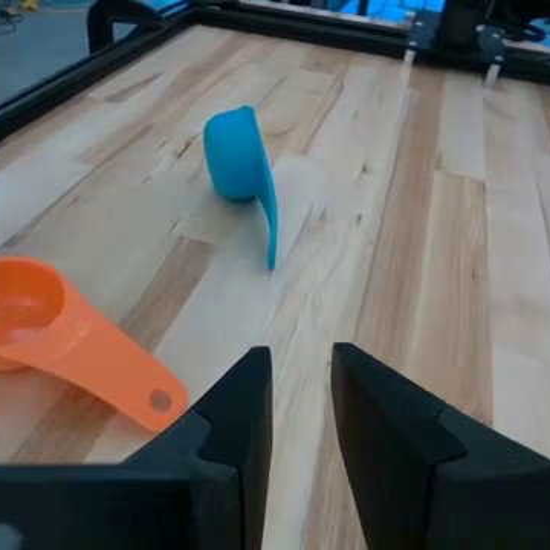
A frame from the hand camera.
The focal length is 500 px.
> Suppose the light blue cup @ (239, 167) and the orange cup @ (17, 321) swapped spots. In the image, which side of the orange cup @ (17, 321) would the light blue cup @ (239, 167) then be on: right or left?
left
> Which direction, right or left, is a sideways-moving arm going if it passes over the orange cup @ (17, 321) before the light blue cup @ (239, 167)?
right
